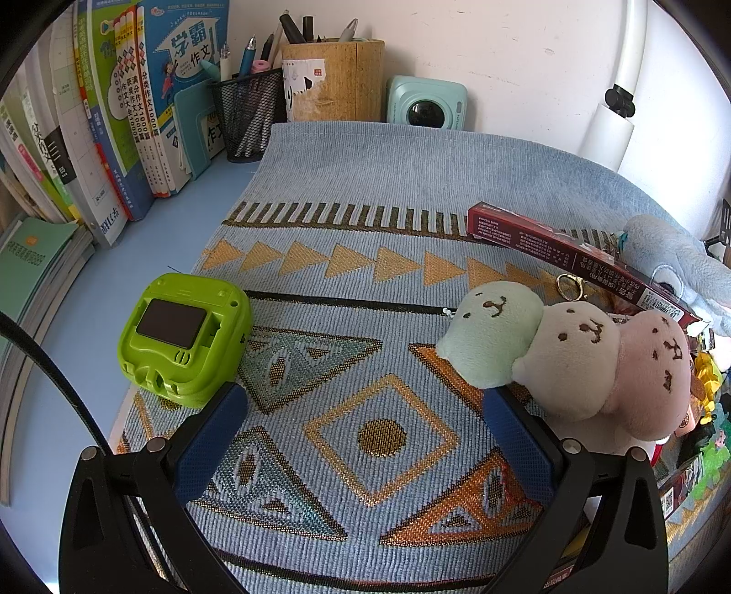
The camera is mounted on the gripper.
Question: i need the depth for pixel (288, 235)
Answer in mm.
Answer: 173

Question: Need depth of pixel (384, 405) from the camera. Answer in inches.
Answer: 4.4

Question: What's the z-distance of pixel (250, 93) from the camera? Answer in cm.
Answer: 18.1

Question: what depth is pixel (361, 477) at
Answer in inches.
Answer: 3.7

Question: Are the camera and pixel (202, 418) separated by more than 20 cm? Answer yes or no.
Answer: No.

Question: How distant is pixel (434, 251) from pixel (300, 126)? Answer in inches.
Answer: 5.6

